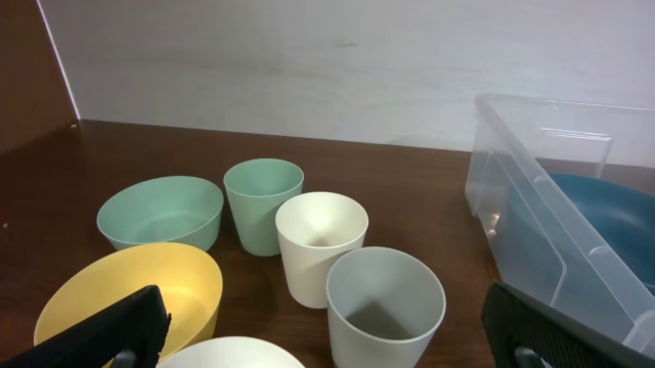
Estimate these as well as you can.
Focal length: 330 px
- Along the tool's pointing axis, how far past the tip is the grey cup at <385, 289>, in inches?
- about 5.0 in
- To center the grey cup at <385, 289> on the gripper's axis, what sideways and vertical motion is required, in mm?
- right 45 mm; down 116 mm
